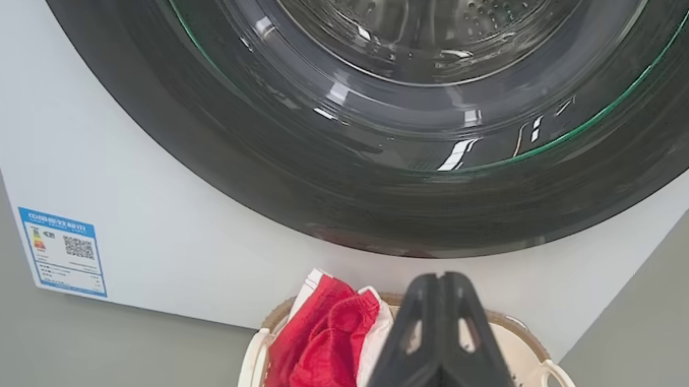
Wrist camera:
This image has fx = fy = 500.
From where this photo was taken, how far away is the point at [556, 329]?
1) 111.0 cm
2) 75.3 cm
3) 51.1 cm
3) 51.1 cm
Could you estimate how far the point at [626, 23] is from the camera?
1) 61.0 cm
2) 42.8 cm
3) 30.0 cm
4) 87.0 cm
3) 30.0 cm
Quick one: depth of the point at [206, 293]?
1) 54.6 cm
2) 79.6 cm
1) 54.6 cm
